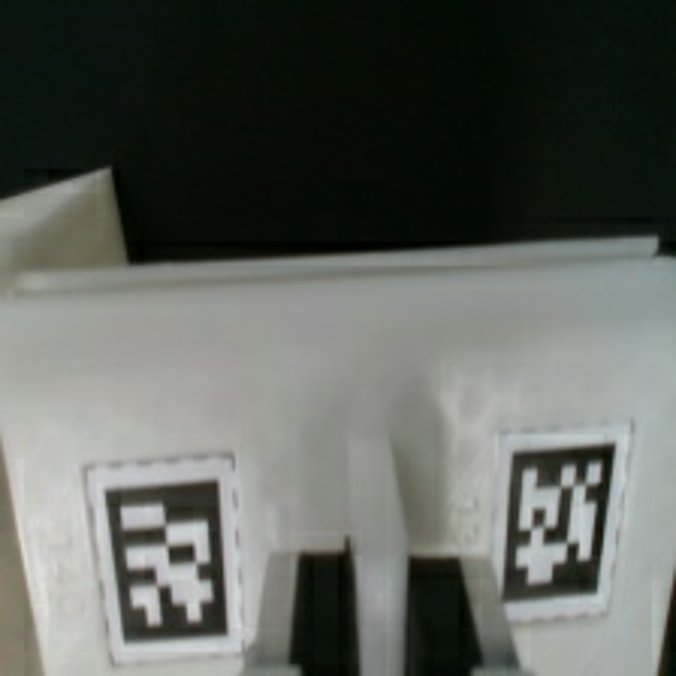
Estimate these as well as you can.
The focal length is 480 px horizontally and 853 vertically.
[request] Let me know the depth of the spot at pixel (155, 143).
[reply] Roughly 0.129m from the viewpoint.
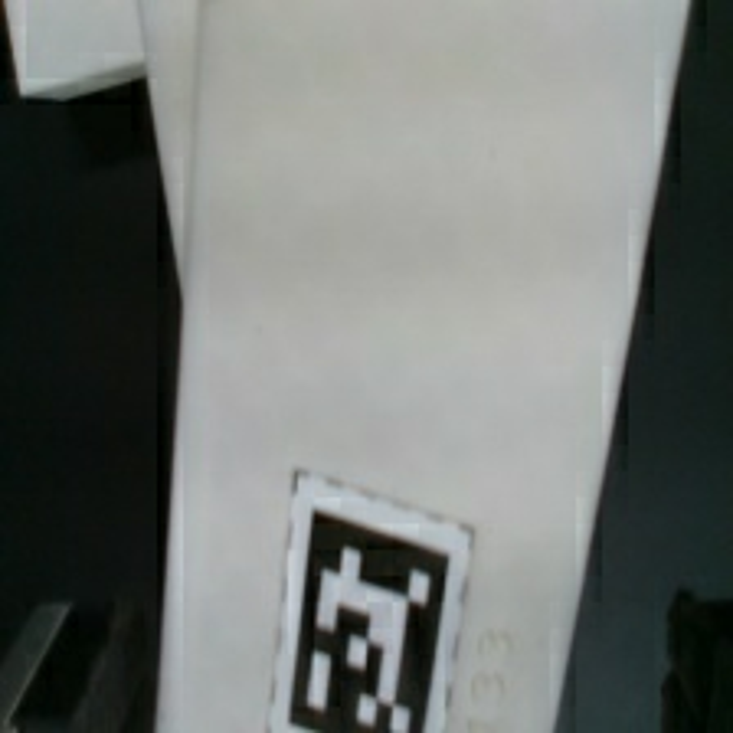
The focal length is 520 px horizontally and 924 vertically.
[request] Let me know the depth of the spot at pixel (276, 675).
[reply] Roughly 0.076m from the viewpoint.
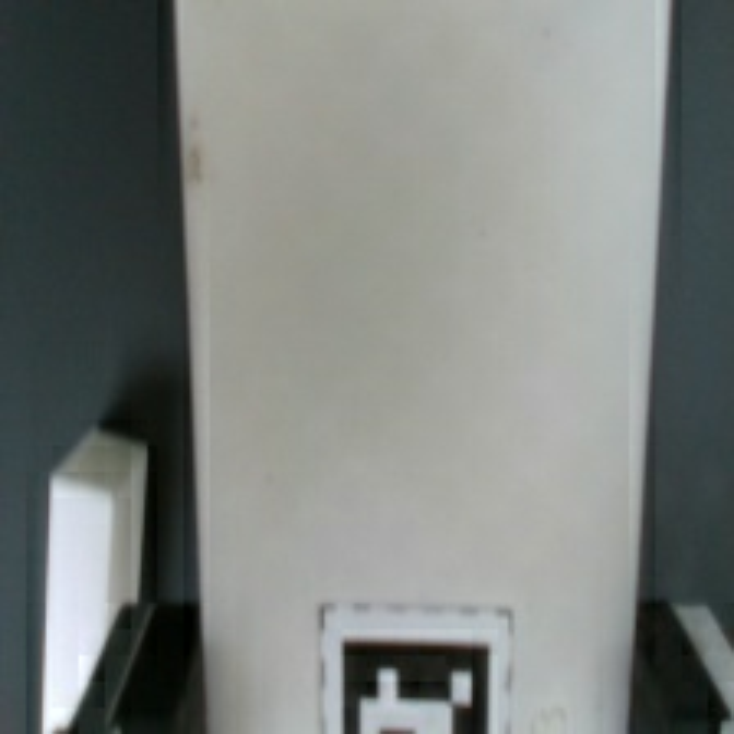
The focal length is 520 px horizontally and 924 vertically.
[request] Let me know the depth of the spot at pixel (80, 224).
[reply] Roughly 0.192m from the viewpoint.
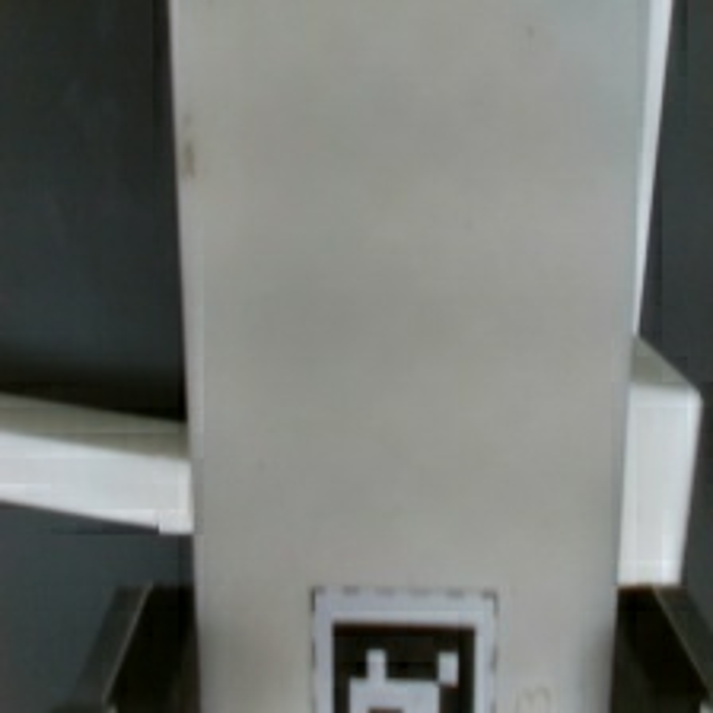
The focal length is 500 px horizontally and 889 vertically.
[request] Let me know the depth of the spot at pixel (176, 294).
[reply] Roughly 0.265m from the viewpoint.
